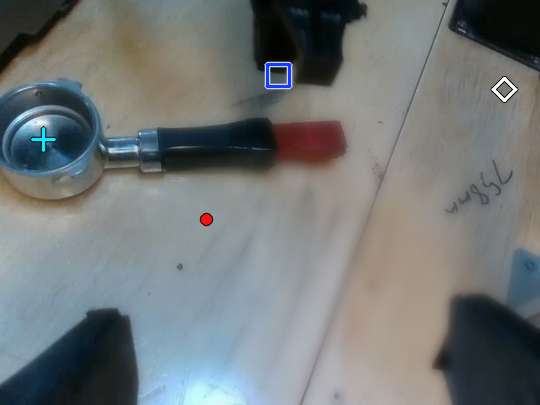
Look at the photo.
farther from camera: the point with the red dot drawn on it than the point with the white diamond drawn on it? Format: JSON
{"answer": false}
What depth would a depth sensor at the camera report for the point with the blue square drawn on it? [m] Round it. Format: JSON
{"answer_m": 0.40}
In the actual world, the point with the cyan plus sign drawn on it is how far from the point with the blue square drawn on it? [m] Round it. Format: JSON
{"answer_m": 0.17}
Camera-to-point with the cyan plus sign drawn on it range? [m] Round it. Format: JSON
{"answer_m": 0.32}
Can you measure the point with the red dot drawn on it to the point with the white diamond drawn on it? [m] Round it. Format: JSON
{"answer_m": 0.27}
